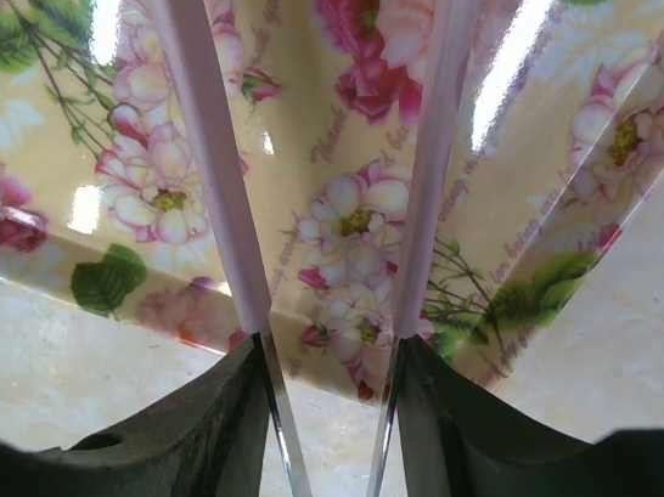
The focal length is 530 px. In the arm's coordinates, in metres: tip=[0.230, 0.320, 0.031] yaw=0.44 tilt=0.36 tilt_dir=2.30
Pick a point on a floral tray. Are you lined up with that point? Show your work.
Floral tray: at (15, 170)
Spot straight below the gripper: (341, 313)
Gap right in the image ~ -0.090 m
Gap up in the image ~ 0.042 m
Image right, in the arm's axes = (cos(yaw), sin(yaw)) = (cos(0.44), sin(0.44)) = (0.905, 0.426)
Image up, in the arm's axes = (-sin(yaw), cos(yaw)) = (-0.426, 0.905)
Move = gap right * image right + gap up * image up = -0.090 * (0.905, 0.426) + 0.042 * (-0.426, 0.905) = (-0.099, 0.000) m
Goal = tip + move = (0.230, 0.320) + (-0.099, 0.000) = (0.131, 0.320) m
Distance to move = sqrt((-0.099)**2 + 0.000**2) = 0.099 m
Lined up (within 0.02 m)? 0.099 >= 0.02, so no
